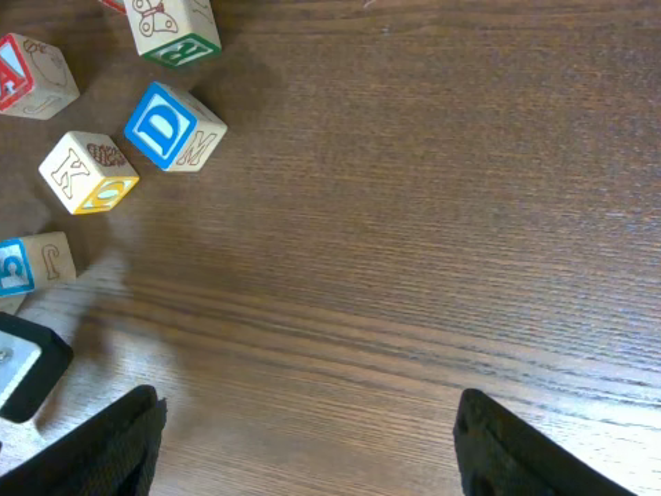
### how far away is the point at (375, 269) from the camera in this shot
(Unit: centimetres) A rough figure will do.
~22 cm

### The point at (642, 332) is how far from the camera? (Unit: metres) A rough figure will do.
~0.20 m

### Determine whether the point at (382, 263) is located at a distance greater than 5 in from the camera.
yes

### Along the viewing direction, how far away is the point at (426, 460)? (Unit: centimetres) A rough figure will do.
~23 cm

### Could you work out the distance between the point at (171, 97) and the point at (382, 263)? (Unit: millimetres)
~126 mm

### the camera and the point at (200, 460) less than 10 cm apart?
no

